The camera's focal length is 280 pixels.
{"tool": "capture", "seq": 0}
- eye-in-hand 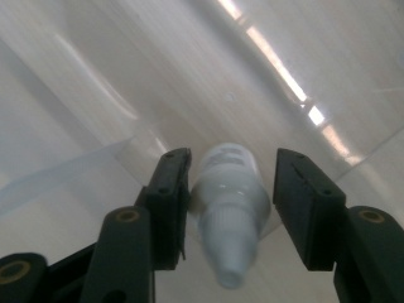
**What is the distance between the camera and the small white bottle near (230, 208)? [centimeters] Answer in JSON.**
{"estimate_cm": 7.1}

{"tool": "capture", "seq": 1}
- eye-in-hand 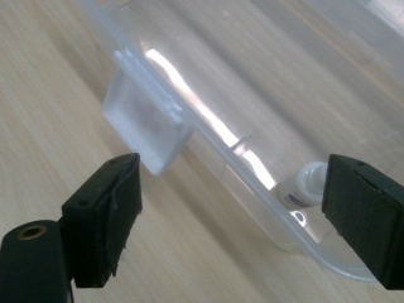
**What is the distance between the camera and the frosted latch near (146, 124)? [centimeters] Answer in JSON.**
{"estimate_cm": 19.6}

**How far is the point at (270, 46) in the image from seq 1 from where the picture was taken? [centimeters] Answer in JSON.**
{"estimate_cm": 28.8}

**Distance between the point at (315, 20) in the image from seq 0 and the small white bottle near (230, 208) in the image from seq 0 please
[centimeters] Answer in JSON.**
{"estimate_cm": 11.7}

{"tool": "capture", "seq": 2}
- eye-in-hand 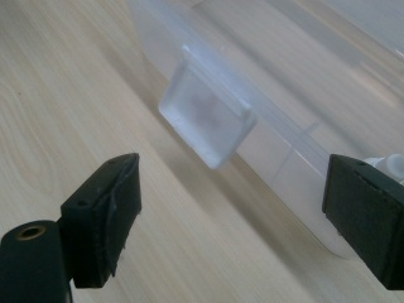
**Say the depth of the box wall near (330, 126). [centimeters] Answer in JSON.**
{"estimate_cm": 26.1}

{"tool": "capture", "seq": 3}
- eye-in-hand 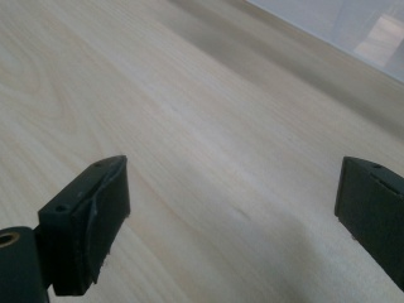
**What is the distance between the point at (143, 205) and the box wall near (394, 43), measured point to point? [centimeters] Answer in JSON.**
{"estimate_cm": 18.4}

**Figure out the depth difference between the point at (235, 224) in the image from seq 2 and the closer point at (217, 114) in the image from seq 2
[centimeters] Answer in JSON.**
{"estimate_cm": 4.4}

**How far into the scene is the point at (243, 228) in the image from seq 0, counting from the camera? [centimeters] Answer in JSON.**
{"estimate_cm": 6.7}

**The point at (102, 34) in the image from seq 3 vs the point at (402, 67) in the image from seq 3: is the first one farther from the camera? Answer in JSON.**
{"estimate": true}

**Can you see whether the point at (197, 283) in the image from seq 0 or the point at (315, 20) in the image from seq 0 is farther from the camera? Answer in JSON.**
{"estimate": "point at (197, 283) in the image from seq 0"}

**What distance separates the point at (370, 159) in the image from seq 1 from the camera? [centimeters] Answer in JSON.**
{"estimate_cm": 25.3}

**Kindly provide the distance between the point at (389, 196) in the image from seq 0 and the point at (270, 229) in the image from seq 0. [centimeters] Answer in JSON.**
{"estimate_cm": 7.1}

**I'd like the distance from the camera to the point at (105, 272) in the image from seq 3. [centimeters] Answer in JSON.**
{"estimate_cm": 12.1}

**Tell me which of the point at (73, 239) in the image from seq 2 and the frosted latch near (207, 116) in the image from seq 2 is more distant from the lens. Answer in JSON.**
{"estimate": "frosted latch near (207, 116) in the image from seq 2"}

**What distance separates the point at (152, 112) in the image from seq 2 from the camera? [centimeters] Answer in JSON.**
{"estimate_cm": 27.1}

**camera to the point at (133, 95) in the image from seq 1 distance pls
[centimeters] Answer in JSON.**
{"estimate_cm": 19.3}

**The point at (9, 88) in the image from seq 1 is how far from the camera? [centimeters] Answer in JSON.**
{"estimate_cm": 27.1}

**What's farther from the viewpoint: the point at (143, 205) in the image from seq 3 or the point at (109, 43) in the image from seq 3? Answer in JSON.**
{"estimate": "point at (109, 43) in the image from seq 3"}

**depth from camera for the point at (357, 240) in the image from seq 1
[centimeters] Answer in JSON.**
{"estimate_cm": 8.2}

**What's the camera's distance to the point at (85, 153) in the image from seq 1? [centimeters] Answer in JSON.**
{"estimate_cm": 25.2}

